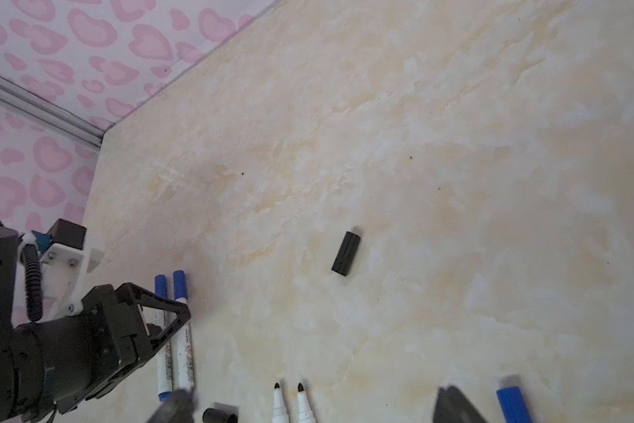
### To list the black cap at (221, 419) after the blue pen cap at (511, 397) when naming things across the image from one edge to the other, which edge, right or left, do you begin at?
right

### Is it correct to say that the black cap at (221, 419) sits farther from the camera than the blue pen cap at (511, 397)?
yes

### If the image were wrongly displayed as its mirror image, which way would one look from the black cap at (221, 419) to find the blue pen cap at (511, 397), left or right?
left

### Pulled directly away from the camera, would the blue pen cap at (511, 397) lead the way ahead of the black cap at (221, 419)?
no

